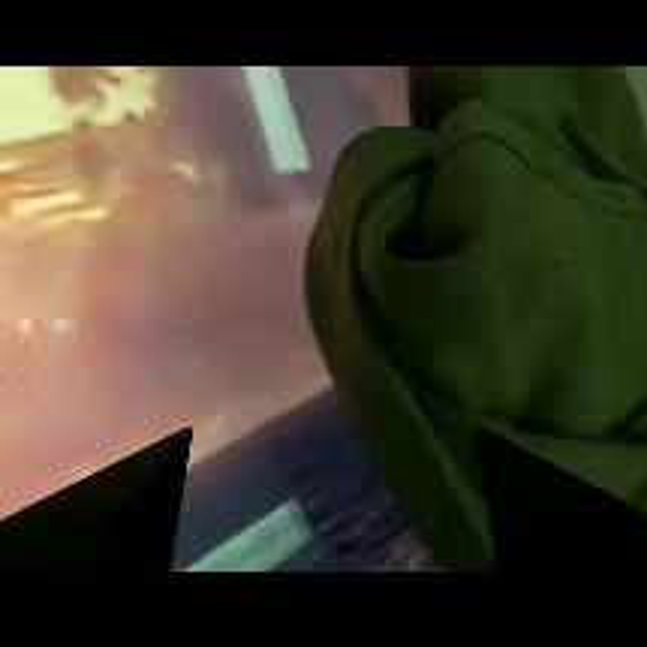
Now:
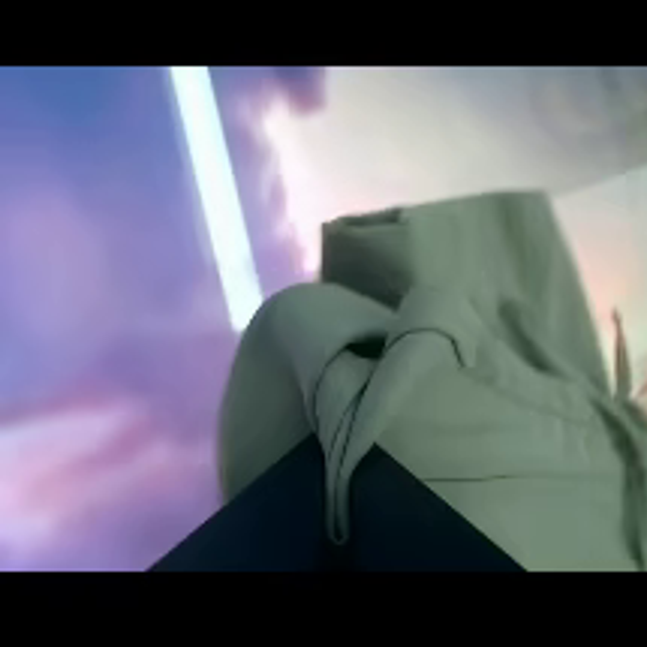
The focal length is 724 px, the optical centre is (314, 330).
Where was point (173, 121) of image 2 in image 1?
out of view
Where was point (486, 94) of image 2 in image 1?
out of view
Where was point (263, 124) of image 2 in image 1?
out of view
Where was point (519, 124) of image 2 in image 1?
out of view
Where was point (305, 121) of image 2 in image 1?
out of view
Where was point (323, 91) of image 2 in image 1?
out of view
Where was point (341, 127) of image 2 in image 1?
out of view
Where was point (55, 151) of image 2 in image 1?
out of view
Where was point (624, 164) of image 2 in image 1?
out of view
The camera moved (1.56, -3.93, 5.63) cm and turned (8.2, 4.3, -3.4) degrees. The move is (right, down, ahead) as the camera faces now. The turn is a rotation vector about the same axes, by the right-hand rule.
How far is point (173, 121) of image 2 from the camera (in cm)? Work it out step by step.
Same point in image 1: out of view, so can't triangulate
Estimated depth ~ 23.0 cm
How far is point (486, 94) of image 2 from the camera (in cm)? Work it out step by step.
Same point in image 1: out of view, so can't triangulate
Estimated depth ~ 39.4 cm
